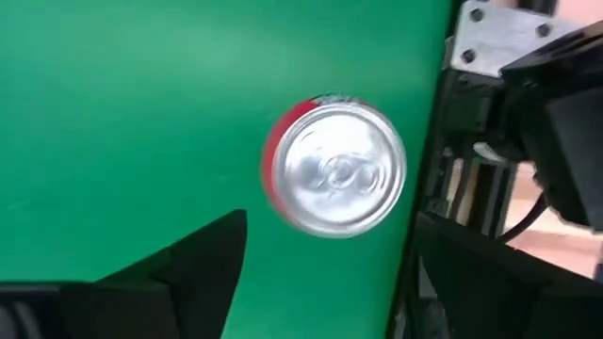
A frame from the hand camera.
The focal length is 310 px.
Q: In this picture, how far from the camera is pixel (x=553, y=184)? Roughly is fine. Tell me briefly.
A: The depth is 140 mm.
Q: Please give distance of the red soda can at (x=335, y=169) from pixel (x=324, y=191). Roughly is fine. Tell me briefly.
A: Close to 10 mm.
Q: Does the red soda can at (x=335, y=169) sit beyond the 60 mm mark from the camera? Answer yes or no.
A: yes
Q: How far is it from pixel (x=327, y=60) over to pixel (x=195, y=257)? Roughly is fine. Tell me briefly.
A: Close to 194 mm.
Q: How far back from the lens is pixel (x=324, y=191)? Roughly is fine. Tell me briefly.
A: I'd estimate 122 mm.
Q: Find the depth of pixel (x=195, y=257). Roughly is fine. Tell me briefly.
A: Maybe 69 mm.
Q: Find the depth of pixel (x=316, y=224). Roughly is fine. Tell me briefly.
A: Depth: 123 mm.
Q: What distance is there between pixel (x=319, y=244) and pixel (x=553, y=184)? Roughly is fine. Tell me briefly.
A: The distance is about 157 mm.
